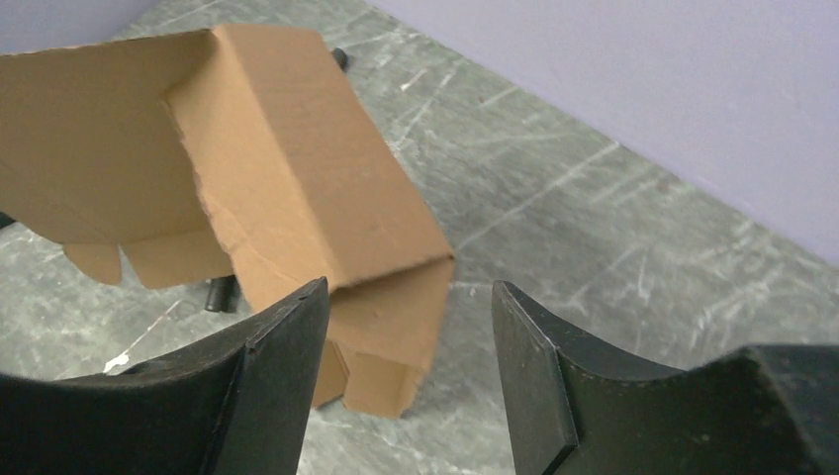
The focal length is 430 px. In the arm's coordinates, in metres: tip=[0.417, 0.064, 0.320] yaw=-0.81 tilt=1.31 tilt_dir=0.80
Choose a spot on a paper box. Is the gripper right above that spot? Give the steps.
Paper box: at (196, 155)
Going straight down, the gripper lands at: (431, 326)
Offset right in the picture ≈ -0.135 m
Offset up in the picture ≈ 0.099 m
Picture right, in the arm's axes = (cos(yaw), sin(yaw)) = (cos(-0.81), sin(-0.81)) = (0.689, -0.724)
Picture up, in the arm's axes = (-sin(yaw), cos(yaw)) = (0.724, 0.689)
Move = offset right * picture right + offset up * picture up = -0.135 * (0.689, -0.724) + 0.099 * (0.724, 0.689) = (-0.021, 0.166) m
Target = tip + move = (0.417, 0.064) + (-0.021, 0.166) = (0.396, 0.230) m
Length of the move = sqrt((-0.021)^2 + 0.166^2) = 0.167 m
Lined up (within 0.02 m)? 0.167 >= 0.02, so no
